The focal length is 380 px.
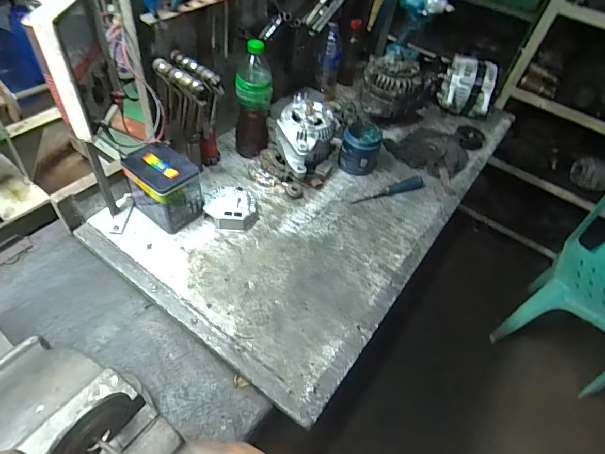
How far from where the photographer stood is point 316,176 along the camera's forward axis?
2.995 ft

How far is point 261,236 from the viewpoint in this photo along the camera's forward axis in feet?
2.64

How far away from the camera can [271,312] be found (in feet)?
2.28

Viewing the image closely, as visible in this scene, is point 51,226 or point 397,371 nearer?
point 51,226

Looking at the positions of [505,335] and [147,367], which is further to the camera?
[505,335]

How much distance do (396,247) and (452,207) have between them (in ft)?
0.71

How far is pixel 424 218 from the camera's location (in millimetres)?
894

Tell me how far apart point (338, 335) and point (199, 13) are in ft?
2.07

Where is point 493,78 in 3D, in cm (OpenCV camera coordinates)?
(53.3, -41.5, 107.5)

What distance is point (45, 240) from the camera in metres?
0.78

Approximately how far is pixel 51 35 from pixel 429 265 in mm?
1557

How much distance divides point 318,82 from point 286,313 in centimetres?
71.0

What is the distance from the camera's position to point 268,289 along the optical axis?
28.59 inches

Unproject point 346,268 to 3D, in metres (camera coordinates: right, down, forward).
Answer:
(0.088, 0.084, 0.778)

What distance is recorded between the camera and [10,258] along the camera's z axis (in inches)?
29.17

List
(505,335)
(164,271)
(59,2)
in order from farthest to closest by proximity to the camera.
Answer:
(505,335), (164,271), (59,2)

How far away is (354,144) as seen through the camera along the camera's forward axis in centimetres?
91.0

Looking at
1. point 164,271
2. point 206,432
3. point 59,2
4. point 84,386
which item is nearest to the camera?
point 84,386

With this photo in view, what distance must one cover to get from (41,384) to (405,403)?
1531 millimetres

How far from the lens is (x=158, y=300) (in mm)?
695

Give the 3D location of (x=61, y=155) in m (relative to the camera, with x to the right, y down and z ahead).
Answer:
(-0.886, -0.263, 1.415)

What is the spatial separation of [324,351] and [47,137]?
1.32m

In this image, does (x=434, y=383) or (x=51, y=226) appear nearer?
(x=51, y=226)
